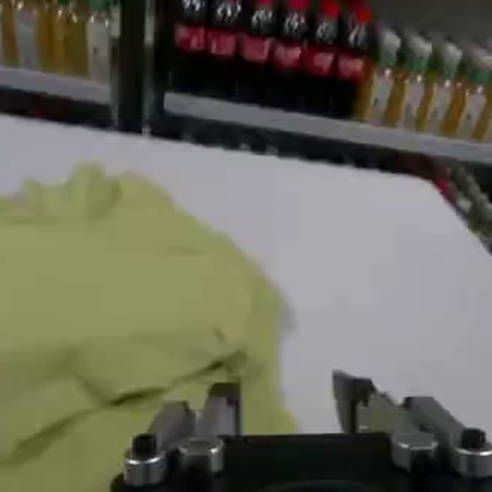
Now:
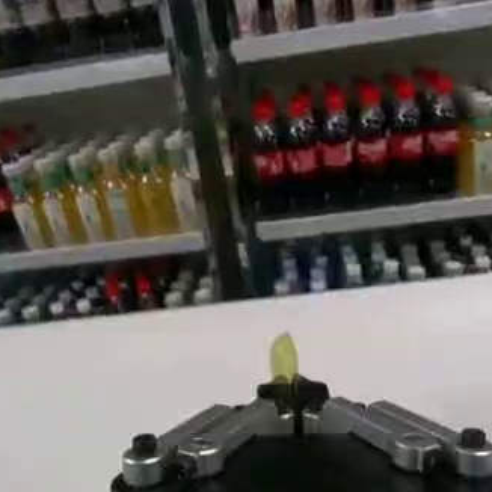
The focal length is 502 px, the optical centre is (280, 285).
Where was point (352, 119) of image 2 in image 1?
[277, 20]
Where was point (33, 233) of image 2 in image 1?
out of view
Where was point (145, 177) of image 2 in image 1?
[61, 9]
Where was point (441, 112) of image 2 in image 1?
[354, 39]
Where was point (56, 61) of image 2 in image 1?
out of view
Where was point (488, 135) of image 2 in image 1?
[387, 73]
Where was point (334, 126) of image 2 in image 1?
[258, 20]
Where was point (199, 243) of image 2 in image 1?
[105, 97]
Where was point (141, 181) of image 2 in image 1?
[55, 13]
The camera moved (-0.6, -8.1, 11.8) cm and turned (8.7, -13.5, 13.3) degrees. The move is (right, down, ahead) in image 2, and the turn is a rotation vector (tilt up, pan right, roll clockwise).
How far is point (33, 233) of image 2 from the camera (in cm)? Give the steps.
In image 1: out of view, so can't triangulate
Depth by eye ~ 111.5 cm
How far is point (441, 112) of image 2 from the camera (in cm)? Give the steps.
In image 1: (354, 39)
Lens distortion: small
Corrected for the turn = (354, 39) rotated by (-8.7, 13.5, -13.3) degrees = (421, 94)
Disparity in x = 421 - 441 = -20 px
Pixels from centre = 421 - 280 = 141 px
Depth = (focal length * move right - pixels from centre * move ahead) / disparity = (502 * (-0.6) - 141 * 11.8) / (-20) = (-301.2 - 1663.8) / (-20) = -1965 / (-20) = 98.2 cm
